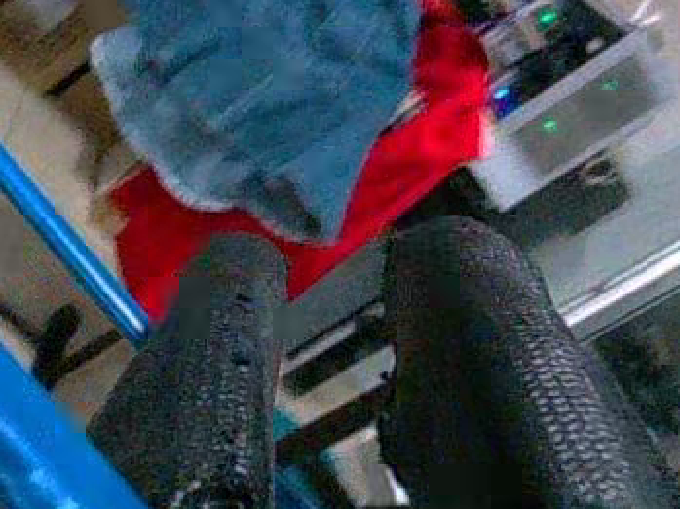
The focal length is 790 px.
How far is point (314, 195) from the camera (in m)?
0.80
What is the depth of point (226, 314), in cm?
7.7
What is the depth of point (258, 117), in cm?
87.9
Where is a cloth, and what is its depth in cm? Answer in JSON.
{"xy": [258, 67], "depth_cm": 89.4}
